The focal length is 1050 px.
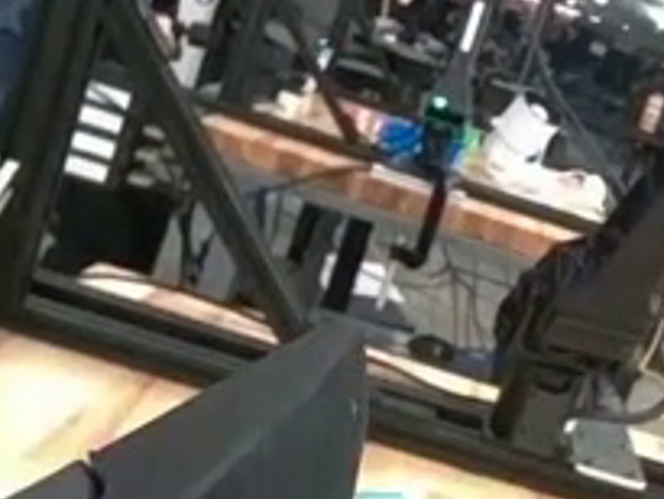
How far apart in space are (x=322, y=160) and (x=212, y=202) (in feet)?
3.385

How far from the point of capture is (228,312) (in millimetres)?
842

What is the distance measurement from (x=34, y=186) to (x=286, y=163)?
102.3 cm

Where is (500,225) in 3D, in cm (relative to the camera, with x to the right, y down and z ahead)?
(27.0, -3.9, 169.2)

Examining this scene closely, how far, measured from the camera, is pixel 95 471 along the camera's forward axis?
8.1 centimetres

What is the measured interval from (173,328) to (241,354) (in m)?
0.050

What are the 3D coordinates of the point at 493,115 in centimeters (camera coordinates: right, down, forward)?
(32.3, -26.9, 209.8)

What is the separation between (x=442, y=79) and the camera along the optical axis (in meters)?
1.917

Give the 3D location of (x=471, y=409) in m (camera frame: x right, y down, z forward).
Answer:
(0.100, 0.114, 0.757)

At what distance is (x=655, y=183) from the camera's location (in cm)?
56.4

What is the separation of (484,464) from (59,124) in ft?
1.132

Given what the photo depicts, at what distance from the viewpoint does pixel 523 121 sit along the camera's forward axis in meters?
2.112

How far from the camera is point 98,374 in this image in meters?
0.717

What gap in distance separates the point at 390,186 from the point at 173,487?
161.8 centimetres

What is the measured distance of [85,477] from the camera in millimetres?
80

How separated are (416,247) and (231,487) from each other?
5.305ft

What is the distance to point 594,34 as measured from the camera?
4.169m

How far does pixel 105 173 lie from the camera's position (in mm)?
1831
